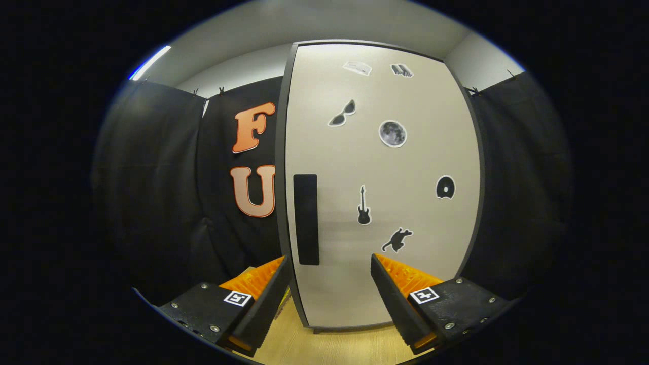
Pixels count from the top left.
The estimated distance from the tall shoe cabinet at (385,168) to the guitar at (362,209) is 84 mm.
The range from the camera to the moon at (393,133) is 243 mm.
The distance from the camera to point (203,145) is 787 mm.
